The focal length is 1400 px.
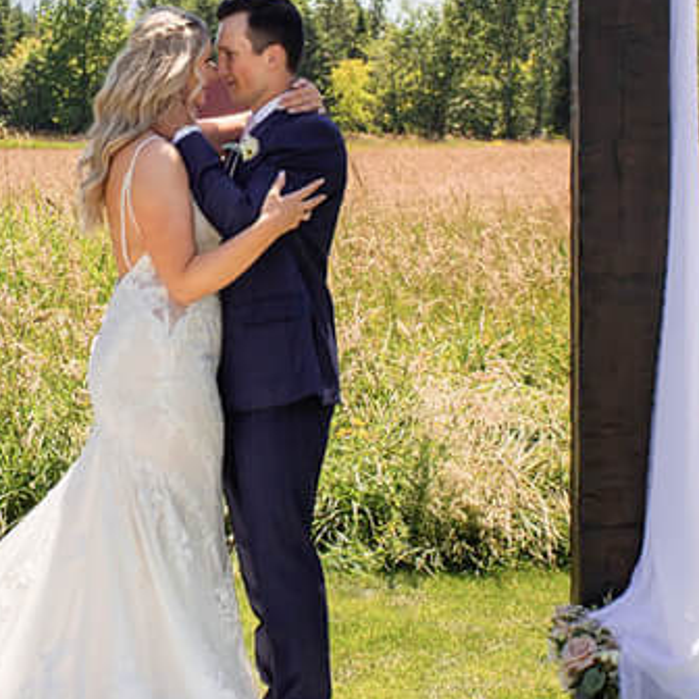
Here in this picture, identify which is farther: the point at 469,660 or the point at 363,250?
the point at 363,250

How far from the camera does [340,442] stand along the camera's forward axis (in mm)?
5794

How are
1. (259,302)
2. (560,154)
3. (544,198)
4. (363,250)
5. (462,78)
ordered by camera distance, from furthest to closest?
(462,78)
(560,154)
(544,198)
(363,250)
(259,302)

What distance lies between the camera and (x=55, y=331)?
6.06 metres

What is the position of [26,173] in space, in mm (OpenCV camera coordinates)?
(-1992, -1079, 8473)

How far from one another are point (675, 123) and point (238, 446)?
1.44 meters

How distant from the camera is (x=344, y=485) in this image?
5604 mm

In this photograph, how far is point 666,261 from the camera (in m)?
3.81

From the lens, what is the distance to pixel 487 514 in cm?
540

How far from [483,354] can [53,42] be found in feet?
53.9

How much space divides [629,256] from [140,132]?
1352 millimetres

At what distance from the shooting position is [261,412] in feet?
11.2

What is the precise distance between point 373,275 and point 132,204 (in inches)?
152

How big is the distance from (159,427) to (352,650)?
1.51 metres

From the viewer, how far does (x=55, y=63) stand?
22054 mm

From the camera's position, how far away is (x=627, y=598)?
385 centimetres

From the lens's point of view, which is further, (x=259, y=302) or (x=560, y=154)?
(x=560, y=154)

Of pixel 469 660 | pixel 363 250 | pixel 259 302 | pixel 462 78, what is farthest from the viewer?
pixel 462 78

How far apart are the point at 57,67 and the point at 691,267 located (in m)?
19.6

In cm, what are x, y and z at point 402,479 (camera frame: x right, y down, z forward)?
(20, 50, 557)

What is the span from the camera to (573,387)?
394 cm

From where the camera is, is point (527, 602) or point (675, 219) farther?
point (527, 602)

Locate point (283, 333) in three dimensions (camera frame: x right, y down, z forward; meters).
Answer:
(-0.16, -0.04, 3.38)
